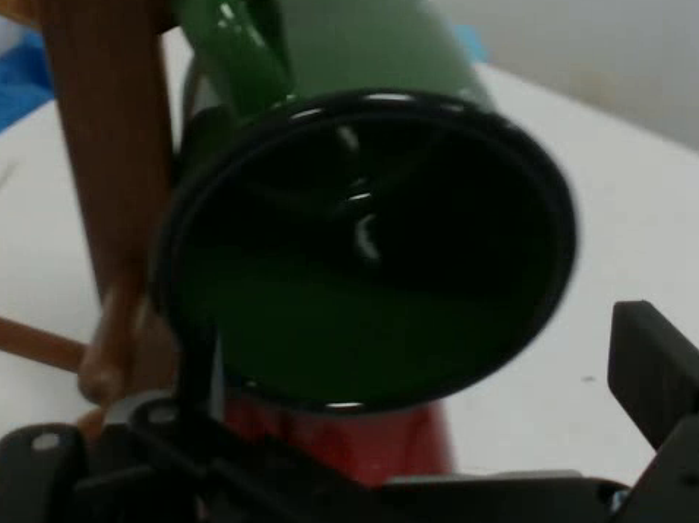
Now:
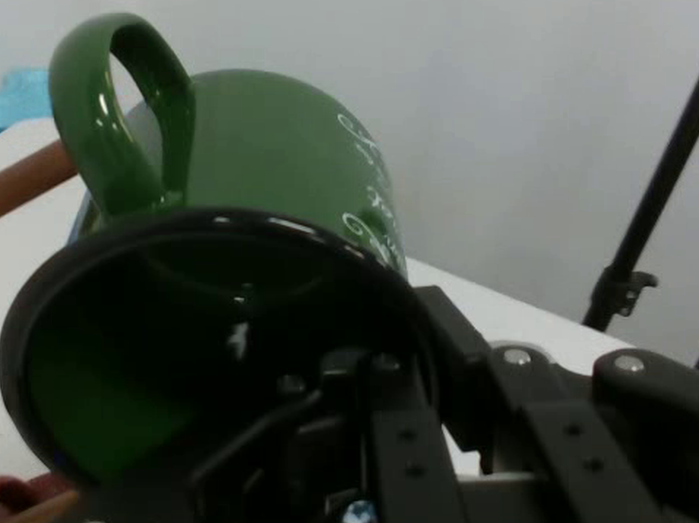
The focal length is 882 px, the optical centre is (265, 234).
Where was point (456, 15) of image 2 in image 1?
out of view
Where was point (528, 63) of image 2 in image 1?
out of view
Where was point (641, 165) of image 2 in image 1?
out of view
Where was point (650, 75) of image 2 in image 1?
out of view
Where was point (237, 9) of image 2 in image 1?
out of view
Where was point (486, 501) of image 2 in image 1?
on the gripper
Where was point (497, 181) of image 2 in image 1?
out of view
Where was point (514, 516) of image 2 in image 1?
on the gripper
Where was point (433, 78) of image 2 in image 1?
out of view
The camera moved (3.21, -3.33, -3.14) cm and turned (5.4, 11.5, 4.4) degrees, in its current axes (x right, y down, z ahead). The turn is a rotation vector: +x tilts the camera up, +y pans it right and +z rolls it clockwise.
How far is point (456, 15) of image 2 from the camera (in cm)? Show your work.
Match in image 1: out of view, so can't triangulate
Depth by eye ≈ 90.4 cm
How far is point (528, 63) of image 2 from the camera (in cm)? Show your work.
Match in image 1: out of view, so can't triangulate
Depth by eye ≈ 90.6 cm
